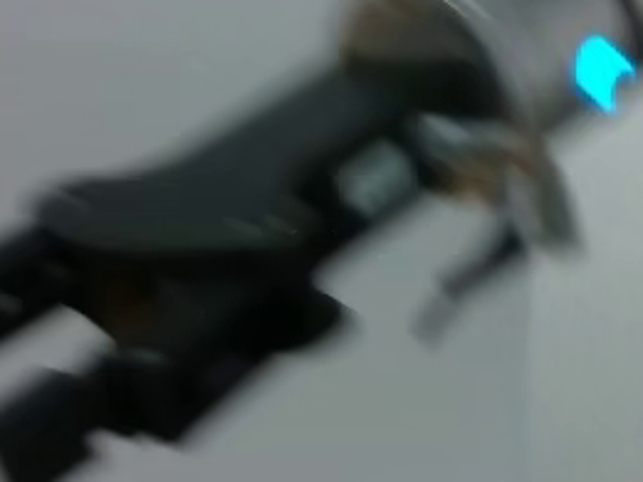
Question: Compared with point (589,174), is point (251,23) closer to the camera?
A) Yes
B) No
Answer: A)

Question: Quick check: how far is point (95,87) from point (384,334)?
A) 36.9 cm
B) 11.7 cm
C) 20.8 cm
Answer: C)

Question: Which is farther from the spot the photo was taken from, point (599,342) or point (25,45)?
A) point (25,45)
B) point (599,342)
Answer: B)

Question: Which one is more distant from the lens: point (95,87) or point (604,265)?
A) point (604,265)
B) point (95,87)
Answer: A)

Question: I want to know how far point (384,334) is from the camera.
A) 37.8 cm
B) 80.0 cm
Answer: B)

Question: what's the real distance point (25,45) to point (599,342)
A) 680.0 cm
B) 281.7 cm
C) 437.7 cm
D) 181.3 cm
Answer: D)

